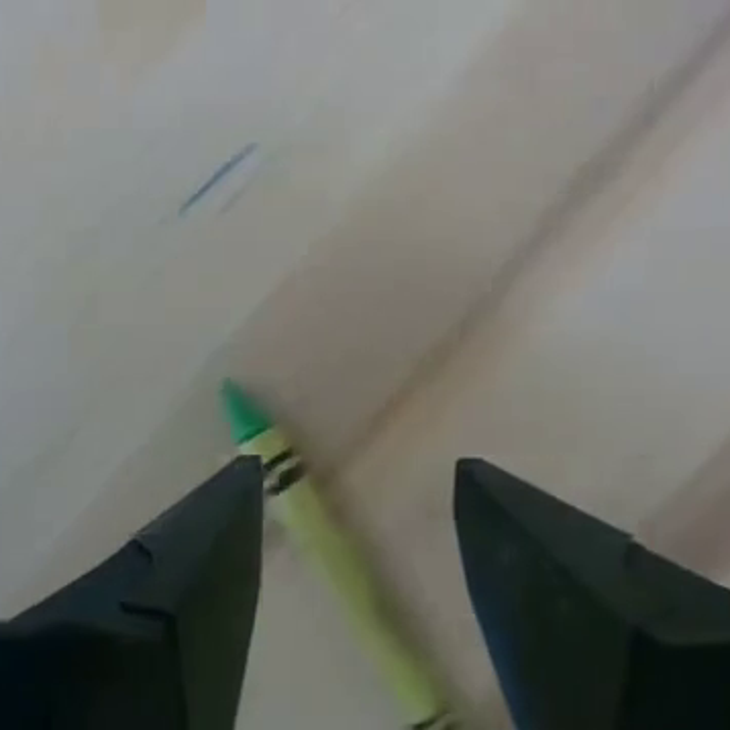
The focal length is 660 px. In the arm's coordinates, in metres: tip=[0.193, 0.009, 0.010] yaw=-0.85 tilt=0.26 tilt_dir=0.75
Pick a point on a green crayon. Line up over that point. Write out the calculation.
Green crayon: pixel (327, 559)
Where the gripper would land: (352, 454)
Offset right in the picture ≈ -0.005 m
Offset up in the picture ≈ -0.022 m
Picture right, in the arm's axes = (cos(yaw), sin(yaw)) = (cos(-0.85), sin(-0.85)) = (0.660, -0.751)
Picture up, in the arm's axes = (-sin(yaw), cos(yaw)) = (0.751, 0.660)
Move = offset right * picture right + offset up * picture up = -0.005 * (0.660, -0.751) + (-0.022) * (0.751, 0.660) = (-0.020, -0.011) m
Target = tip + move = (0.193, 0.009) + (-0.020, -0.011) = (0.173, -0.002) m
Distance to move = sqrt((-0.020)^2 + (-0.011)^2) = 0.023 m
Lined up already (within 0.02 m)? 0.023 >= 0.02, so no
